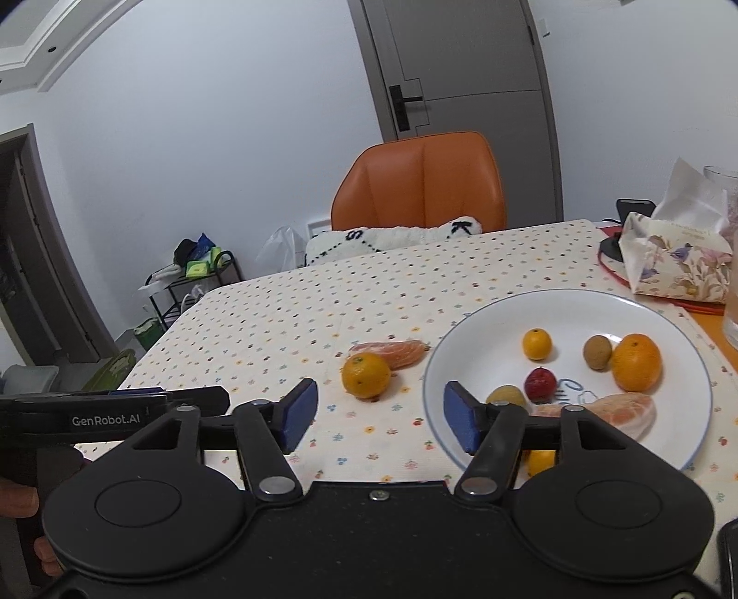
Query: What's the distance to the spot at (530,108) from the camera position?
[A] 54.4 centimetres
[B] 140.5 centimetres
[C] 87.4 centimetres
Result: B
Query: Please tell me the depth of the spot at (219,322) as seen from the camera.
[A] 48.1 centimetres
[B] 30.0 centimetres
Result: A
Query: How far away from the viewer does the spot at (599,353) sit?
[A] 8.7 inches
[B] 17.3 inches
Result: A
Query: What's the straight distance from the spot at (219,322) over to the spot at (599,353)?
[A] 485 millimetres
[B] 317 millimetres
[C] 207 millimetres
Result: A
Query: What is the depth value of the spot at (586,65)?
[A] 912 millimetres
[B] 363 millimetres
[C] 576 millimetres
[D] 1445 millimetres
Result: A
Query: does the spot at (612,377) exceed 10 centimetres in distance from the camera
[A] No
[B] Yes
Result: B
